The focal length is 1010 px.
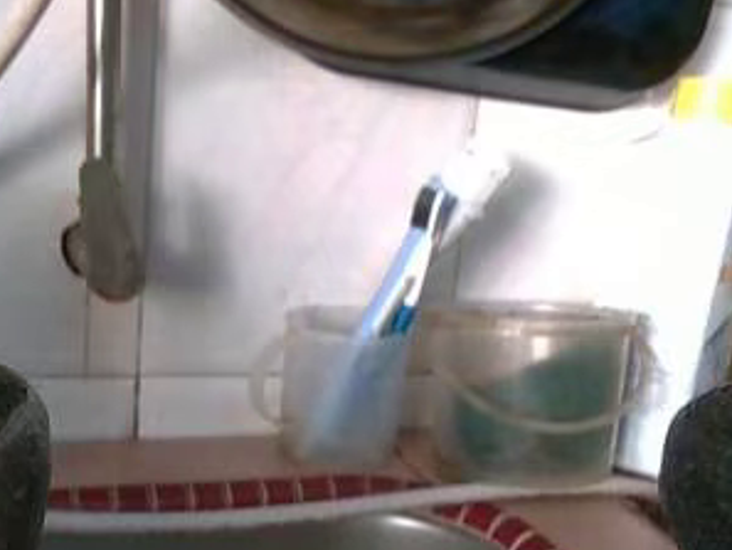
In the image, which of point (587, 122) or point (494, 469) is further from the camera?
point (587, 122)

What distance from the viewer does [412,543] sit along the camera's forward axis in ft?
1.639

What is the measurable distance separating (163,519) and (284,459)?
92 mm

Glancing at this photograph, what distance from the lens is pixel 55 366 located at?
515 mm

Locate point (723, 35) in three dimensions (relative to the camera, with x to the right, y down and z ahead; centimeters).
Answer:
(21.7, -14.5, 63.2)

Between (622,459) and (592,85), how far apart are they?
21.1 centimetres

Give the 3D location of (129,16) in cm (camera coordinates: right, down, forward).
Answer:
(-11.8, -12.8, 49.2)

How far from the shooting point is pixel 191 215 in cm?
52.7

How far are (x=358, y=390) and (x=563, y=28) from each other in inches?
8.59

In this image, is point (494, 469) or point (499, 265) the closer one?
point (494, 469)

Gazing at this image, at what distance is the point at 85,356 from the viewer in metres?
0.520

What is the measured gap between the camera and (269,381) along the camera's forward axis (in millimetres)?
557

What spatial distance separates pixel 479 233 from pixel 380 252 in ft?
0.209

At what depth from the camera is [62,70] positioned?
48.5cm

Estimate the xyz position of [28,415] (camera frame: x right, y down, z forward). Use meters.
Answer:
(-0.033, 0.014, 0.094)

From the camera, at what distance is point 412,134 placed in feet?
1.859

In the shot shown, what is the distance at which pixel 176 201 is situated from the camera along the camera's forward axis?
0.522 metres

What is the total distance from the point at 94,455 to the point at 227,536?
90 millimetres

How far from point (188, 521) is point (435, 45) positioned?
264 mm

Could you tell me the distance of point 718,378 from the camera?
22.64 inches
